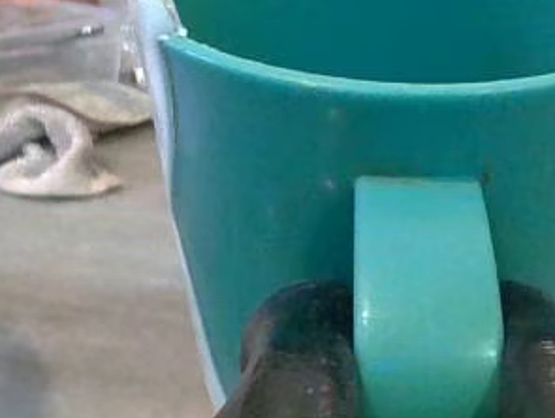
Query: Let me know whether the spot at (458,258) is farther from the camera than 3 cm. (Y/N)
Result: Y
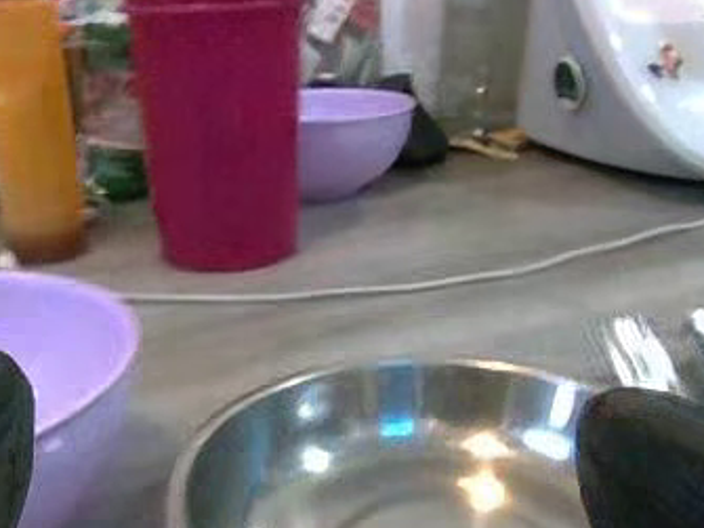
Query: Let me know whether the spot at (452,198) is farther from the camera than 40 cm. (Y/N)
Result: Y
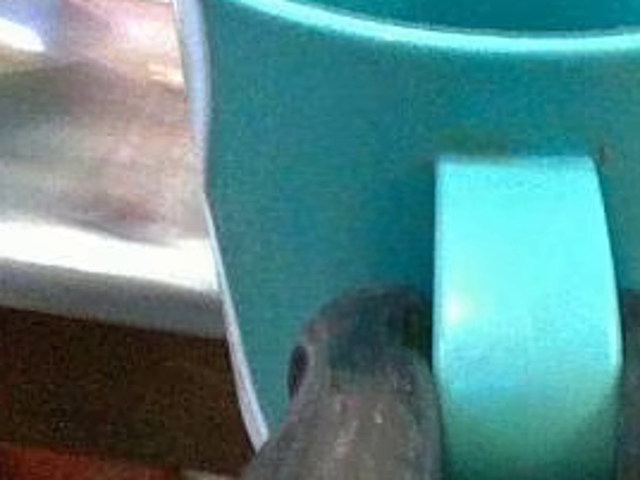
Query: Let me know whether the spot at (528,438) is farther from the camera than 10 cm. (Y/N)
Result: N
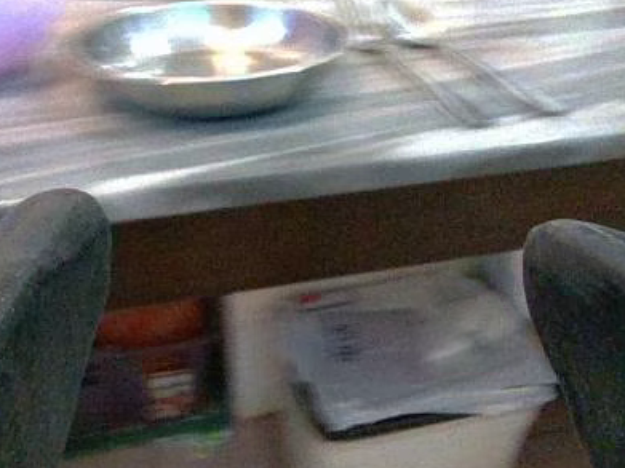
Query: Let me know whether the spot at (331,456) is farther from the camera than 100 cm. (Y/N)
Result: N
